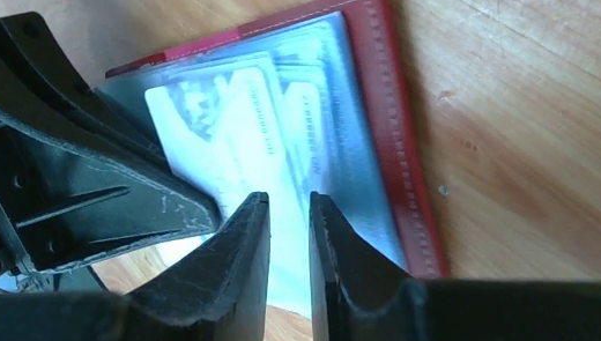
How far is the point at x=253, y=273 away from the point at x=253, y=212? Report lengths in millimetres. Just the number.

28

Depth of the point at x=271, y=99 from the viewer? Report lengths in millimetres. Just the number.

149

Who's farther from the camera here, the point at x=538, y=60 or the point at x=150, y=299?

point at x=538, y=60

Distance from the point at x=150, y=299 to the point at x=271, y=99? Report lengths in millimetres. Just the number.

88

